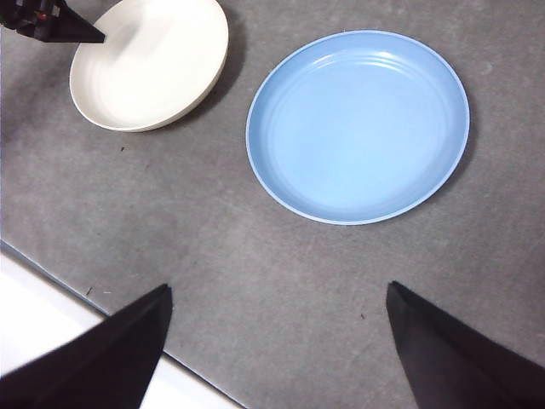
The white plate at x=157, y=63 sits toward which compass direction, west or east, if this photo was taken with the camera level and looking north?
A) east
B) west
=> B)
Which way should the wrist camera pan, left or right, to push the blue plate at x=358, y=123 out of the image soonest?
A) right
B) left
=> B)
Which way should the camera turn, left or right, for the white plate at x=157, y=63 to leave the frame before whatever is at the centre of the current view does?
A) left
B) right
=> B)
